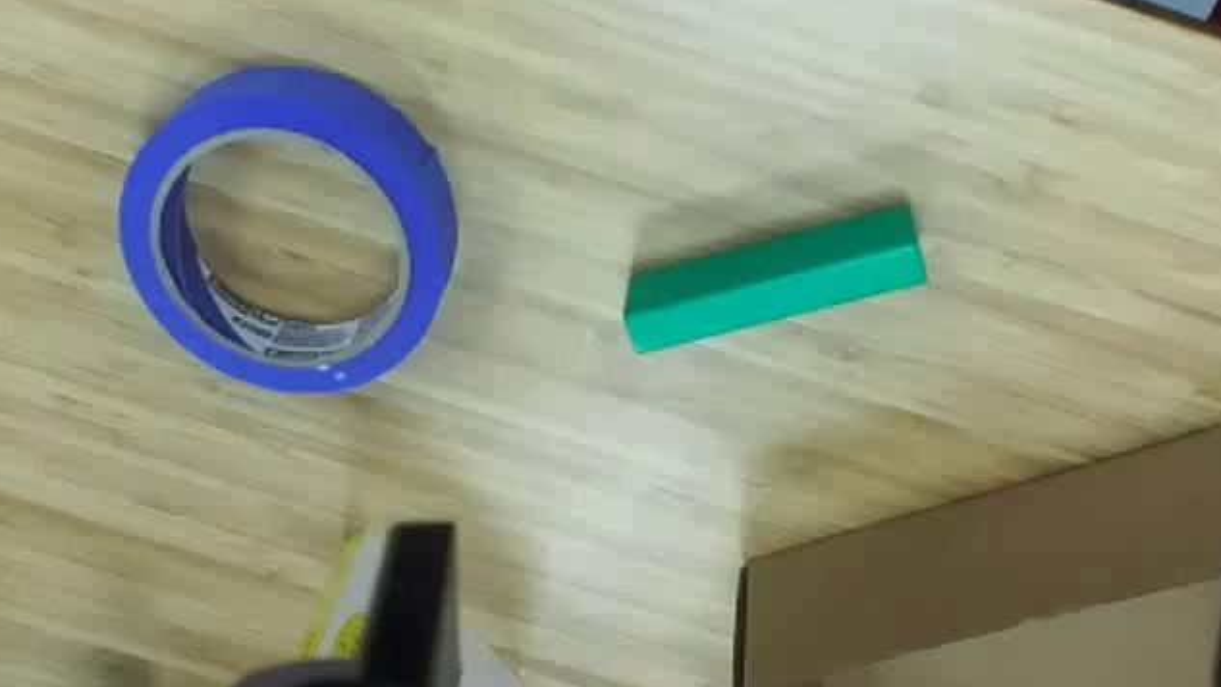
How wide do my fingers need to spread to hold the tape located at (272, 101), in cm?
10.1 cm
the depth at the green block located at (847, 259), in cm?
41.4 cm
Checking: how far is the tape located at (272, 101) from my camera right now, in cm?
41.0 cm
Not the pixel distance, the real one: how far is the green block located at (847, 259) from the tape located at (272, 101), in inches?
6.8 in
